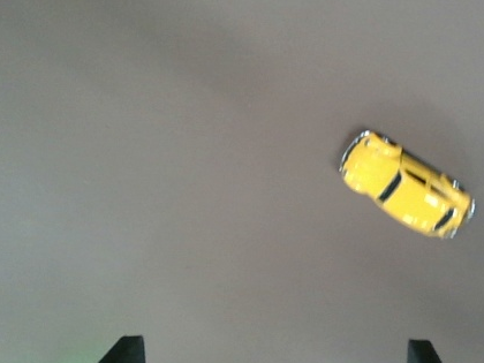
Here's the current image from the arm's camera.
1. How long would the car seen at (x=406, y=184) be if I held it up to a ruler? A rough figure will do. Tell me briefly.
close to 11cm
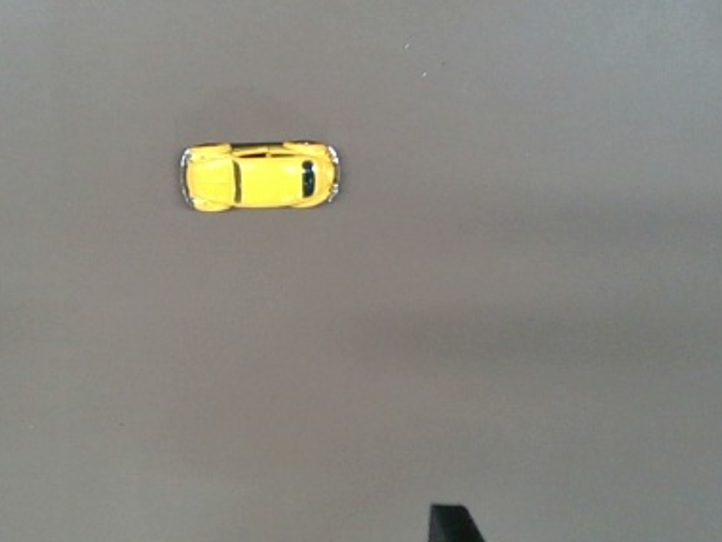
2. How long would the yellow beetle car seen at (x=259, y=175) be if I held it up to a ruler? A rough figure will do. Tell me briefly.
close to 11cm
